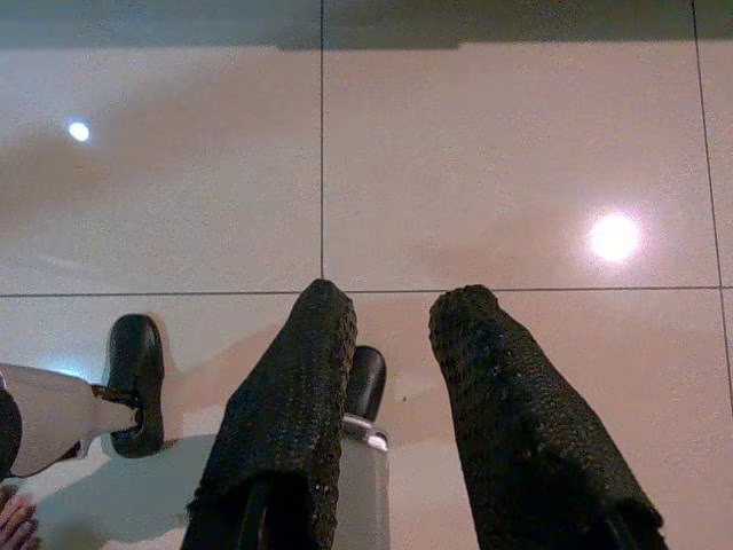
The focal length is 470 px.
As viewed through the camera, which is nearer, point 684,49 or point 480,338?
point 480,338

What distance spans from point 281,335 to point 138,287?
672mm

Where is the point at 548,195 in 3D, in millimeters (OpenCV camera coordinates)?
(272, -111, 681)

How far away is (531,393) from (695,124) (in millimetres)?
819

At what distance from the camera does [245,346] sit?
66.0 centimetres

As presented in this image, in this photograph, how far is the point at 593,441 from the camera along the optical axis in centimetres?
6.0

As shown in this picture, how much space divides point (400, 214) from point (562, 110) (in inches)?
11.60

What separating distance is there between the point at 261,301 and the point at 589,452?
63.6 centimetres

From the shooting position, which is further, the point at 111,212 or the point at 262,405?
the point at 111,212

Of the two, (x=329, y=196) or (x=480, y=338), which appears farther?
(x=329, y=196)

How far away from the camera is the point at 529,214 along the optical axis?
678mm

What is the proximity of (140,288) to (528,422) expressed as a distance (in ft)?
2.305

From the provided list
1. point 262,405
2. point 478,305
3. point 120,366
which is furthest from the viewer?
point 120,366

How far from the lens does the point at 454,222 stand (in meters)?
0.678

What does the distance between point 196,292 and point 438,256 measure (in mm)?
355

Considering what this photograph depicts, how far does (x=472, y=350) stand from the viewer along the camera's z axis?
0.079 m

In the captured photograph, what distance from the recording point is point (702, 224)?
2.205ft

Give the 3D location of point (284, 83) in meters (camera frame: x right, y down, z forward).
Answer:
(-0.122, -0.287, 0.705)

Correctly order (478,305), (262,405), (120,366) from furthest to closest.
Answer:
(120,366)
(478,305)
(262,405)

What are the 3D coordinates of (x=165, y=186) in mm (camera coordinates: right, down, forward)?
(-297, -126, 691)

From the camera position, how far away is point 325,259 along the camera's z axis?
2.217 ft

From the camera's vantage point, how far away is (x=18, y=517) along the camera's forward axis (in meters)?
0.633

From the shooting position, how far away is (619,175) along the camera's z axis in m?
0.683
